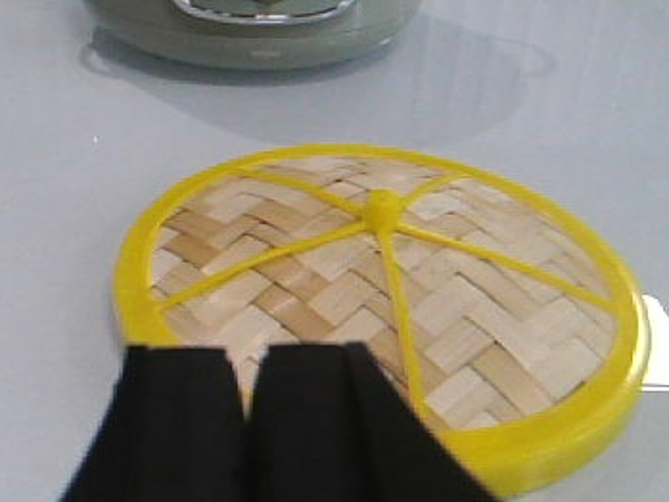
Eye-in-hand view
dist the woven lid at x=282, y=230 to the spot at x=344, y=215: 0.028 metres
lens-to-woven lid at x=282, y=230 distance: 0.397 metres
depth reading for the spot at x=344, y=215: 0.405 metres
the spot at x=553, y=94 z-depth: 0.622 metres
